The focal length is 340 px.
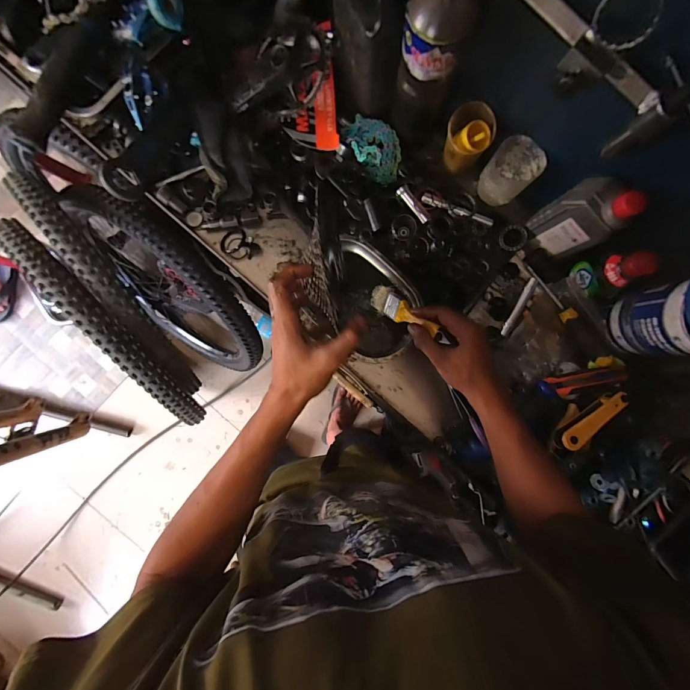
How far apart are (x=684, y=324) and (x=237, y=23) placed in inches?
30.52

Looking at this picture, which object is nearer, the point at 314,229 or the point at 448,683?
the point at 448,683

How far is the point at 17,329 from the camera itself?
1.40 metres

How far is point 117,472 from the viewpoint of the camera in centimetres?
137.7

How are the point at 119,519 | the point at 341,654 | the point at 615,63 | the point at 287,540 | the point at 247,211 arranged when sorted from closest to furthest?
the point at 341,654 → the point at 287,540 → the point at 615,63 → the point at 247,211 → the point at 119,519

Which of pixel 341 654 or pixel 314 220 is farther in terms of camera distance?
pixel 314 220

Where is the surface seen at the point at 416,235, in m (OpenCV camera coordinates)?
(0.121, -0.184, 0.571)

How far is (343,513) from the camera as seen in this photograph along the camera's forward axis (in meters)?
0.34

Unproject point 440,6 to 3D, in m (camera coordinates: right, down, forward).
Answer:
(0.101, -0.357, 0.362)

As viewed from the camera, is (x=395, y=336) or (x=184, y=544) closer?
(x=184, y=544)

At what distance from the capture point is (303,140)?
559mm

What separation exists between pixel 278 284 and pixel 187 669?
293mm

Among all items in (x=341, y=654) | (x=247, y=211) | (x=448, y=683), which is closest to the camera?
(x=448, y=683)

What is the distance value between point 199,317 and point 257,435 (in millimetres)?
1073

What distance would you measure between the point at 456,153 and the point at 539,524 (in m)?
0.52

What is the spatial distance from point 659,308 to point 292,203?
553mm

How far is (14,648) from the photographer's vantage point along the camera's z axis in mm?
1325

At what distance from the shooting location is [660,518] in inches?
20.21

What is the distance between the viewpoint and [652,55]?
32.8cm

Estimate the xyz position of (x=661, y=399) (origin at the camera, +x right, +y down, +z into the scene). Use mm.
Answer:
(508, 87, 535)

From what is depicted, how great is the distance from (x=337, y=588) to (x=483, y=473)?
38.3 centimetres

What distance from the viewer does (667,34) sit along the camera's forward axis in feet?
1.02

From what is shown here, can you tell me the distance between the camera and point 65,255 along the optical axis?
2.363 feet
